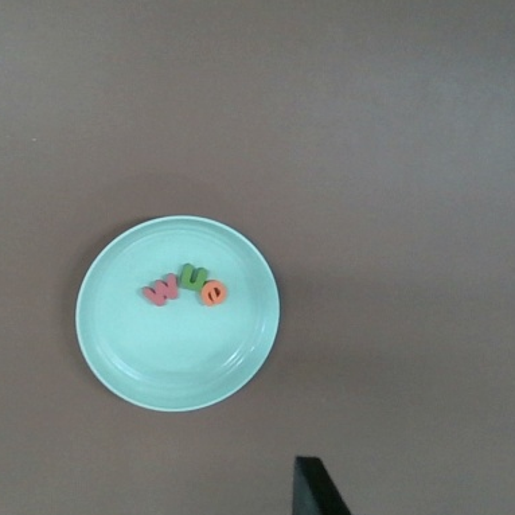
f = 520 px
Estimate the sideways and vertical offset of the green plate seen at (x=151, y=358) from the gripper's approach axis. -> Left by 0.016 m, down by 0.064 m.
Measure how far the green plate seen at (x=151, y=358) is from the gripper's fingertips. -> 0.370 m.
